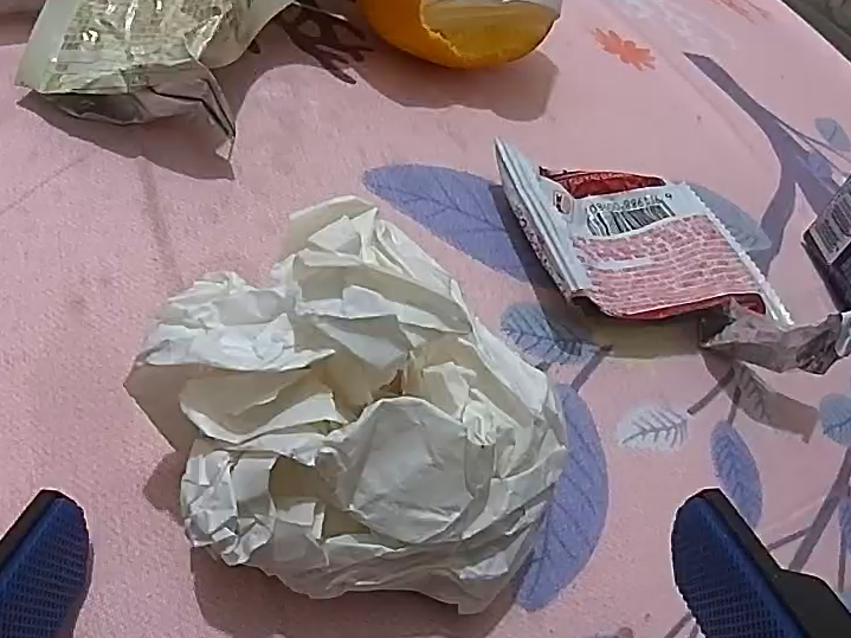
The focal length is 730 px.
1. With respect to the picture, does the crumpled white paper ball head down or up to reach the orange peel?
Up.
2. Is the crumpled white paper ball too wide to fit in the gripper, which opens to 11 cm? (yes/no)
No.
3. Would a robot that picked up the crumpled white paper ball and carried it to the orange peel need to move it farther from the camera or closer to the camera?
Farther.
